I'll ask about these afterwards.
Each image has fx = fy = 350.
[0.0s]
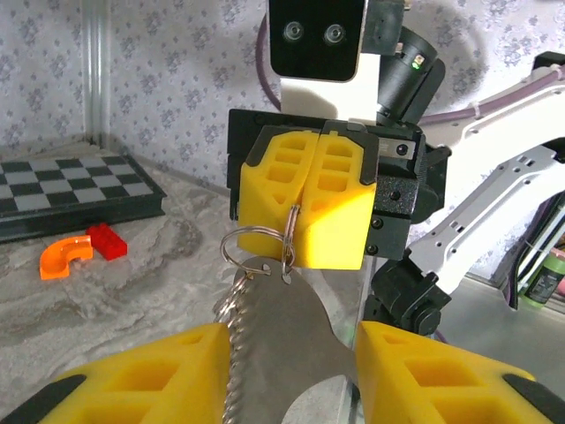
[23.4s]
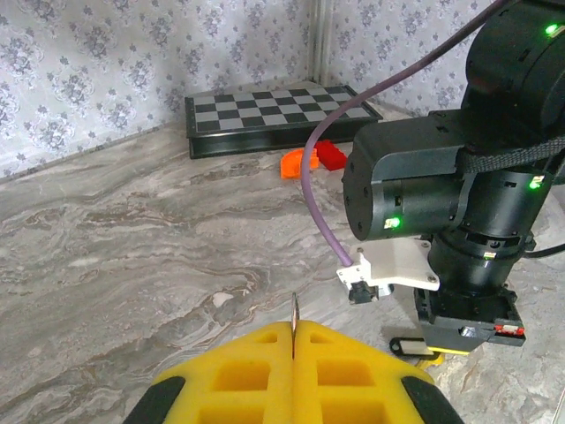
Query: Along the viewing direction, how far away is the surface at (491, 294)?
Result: About 24.6 centimetres
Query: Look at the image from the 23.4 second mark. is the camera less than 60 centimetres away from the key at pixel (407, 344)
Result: Yep
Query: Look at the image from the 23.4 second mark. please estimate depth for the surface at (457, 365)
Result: About 31.9 centimetres
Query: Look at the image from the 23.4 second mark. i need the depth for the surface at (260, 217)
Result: About 48.0 centimetres
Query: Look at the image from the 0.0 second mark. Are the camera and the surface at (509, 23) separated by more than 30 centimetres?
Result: Yep
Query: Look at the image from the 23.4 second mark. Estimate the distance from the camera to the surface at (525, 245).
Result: About 22.9 centimetres
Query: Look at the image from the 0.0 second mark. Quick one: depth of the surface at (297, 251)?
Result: About 11.0 centimetres
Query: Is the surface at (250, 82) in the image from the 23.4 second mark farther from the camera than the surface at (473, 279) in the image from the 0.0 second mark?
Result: Yep
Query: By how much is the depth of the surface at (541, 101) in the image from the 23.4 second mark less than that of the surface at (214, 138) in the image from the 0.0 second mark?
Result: 64.6 centimetres
